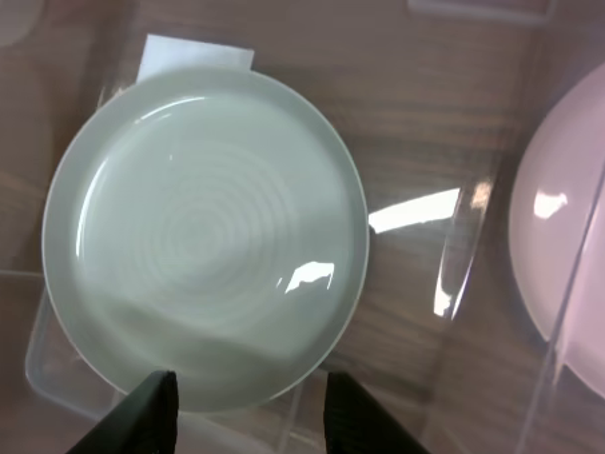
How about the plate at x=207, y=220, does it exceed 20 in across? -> No
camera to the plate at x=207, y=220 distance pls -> About 25 cm
